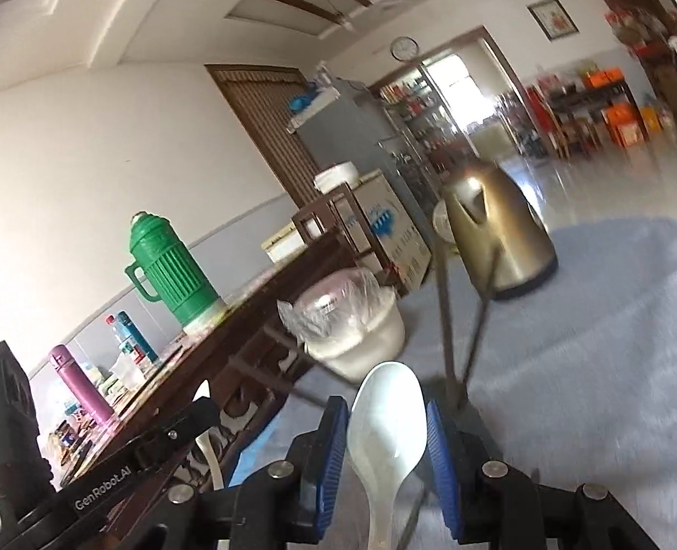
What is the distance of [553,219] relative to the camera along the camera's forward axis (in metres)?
2.033

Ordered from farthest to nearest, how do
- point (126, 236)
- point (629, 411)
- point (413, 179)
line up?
point (413, 179)
point (126, 236)
point (629, 411)

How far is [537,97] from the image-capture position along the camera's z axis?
3221 mm

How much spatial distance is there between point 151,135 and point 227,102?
2.993ft

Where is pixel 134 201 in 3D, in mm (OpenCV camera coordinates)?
(-1140, -439, 1593)

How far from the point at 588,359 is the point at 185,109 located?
266.9cm

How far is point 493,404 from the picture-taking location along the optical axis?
0.316 m

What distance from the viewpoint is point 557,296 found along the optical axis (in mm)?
405

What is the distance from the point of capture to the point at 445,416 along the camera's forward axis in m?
0.100

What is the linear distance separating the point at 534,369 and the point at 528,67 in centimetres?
448.3

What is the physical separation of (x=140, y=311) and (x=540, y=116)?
4520mm

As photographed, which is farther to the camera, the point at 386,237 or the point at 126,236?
the point at 386,237

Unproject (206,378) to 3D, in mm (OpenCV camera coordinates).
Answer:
(-245, 179, 558)

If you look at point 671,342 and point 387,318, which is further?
point 387,318

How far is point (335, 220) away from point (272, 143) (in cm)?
146.0

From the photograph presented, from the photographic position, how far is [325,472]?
80 mm

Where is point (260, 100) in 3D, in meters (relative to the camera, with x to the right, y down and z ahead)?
(-0.775, -1.654, 2.819)

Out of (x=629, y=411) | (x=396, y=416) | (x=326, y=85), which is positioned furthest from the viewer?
(x=326, y=85)

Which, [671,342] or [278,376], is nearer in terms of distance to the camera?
[671,342]

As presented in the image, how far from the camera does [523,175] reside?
11.361 feet

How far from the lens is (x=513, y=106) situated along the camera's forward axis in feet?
11.997

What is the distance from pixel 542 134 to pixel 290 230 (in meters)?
3.589

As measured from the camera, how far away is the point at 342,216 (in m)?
1.716
